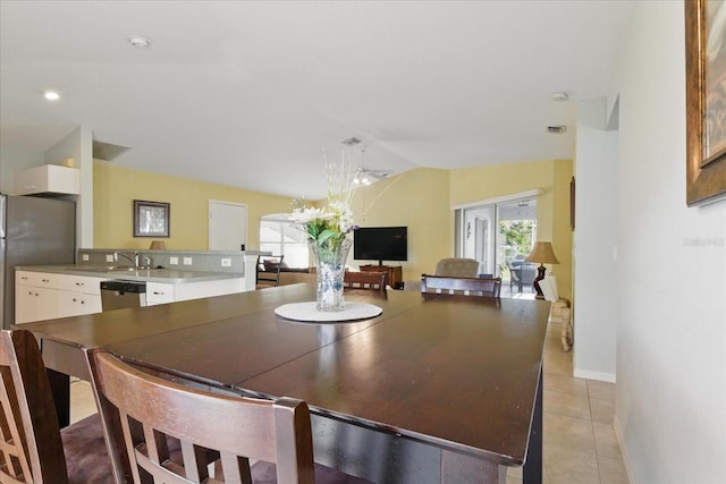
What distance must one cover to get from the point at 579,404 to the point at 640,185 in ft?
5.33

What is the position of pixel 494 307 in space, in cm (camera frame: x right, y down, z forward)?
(60, 30, 177)

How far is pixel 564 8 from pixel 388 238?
19.7 feet

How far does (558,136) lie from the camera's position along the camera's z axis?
4.24 meters

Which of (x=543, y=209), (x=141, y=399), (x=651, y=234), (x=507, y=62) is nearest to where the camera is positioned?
(x=141, y=399)

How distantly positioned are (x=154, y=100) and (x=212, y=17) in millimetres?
1840

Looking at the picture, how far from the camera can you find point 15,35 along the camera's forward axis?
9.25 feet

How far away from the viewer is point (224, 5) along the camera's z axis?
95.9 inches

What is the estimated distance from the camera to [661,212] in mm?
1376

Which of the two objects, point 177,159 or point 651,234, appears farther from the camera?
point 177,159

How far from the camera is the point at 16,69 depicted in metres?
3.33

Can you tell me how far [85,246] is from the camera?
4.66 metres

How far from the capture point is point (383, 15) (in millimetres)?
2314

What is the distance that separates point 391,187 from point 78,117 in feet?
17.6

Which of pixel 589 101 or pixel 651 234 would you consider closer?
pixel 651 234

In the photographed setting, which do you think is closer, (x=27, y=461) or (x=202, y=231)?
(x=27, y=461)

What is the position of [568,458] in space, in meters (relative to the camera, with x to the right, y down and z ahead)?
(1.05, 1.10, 1.96)

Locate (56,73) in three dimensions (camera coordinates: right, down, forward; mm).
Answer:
(-2735, -1506, 3436)

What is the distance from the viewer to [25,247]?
4270 millimetres

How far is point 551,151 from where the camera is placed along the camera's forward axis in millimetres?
4953

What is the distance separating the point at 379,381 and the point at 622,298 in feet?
6.44

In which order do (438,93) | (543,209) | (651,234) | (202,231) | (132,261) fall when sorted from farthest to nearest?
(202,231)
(543,209)
(132,261)
(438,93)
(651,234)

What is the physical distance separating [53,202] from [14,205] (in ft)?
1.21
